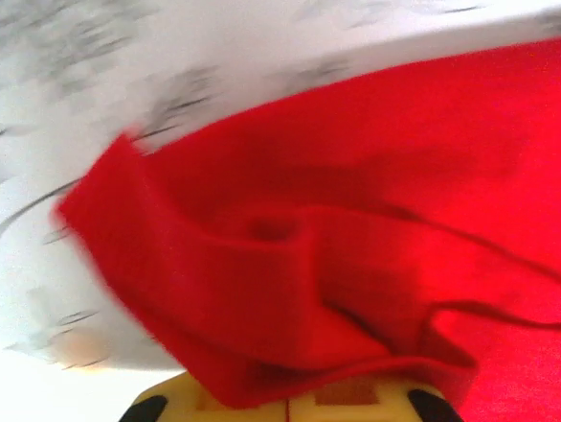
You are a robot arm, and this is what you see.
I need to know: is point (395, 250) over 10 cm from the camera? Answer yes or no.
No
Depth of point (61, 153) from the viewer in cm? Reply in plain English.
The depth of point (61, 153) is 7.9 cm.
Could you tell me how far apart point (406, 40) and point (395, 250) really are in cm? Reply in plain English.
Straight-line distance, point (406, 40) to point (395, 250): 4.4 cm.
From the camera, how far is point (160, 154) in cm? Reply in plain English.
Point (160, 154) appears at a camera distance of 7.9 cm.
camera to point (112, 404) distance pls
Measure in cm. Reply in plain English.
Point (112, 404) is at a depth of 9.8 cm.
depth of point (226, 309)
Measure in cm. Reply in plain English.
In camera coordinates, point (226, 309) has a depth of 7.7 cm.
